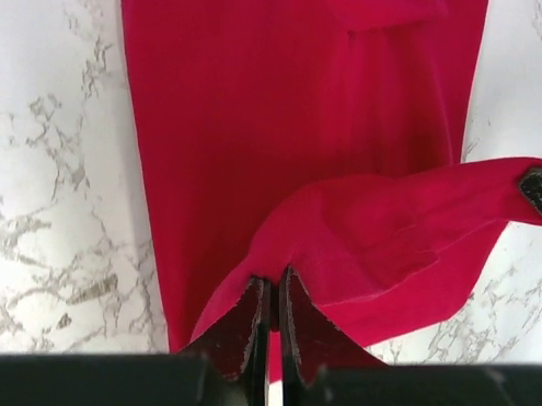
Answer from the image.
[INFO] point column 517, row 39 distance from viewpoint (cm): 28.5
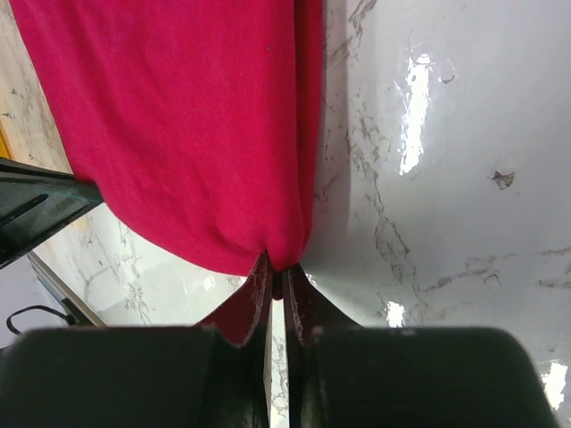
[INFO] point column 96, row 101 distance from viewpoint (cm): 18.3
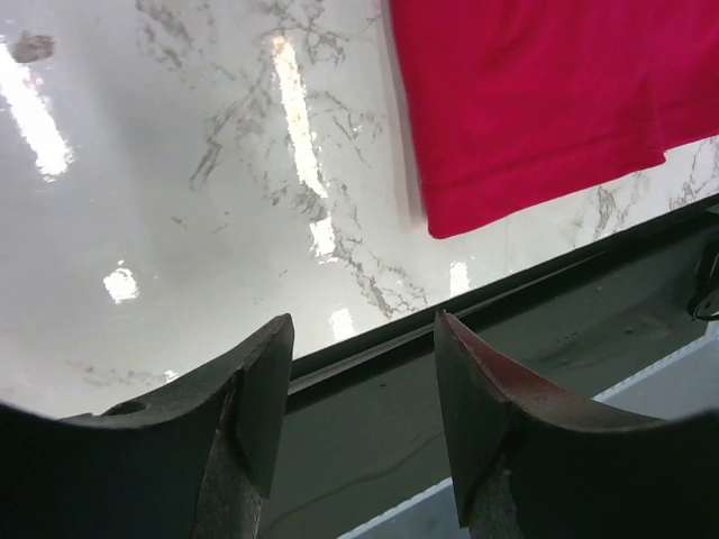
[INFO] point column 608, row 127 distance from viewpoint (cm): 21.2
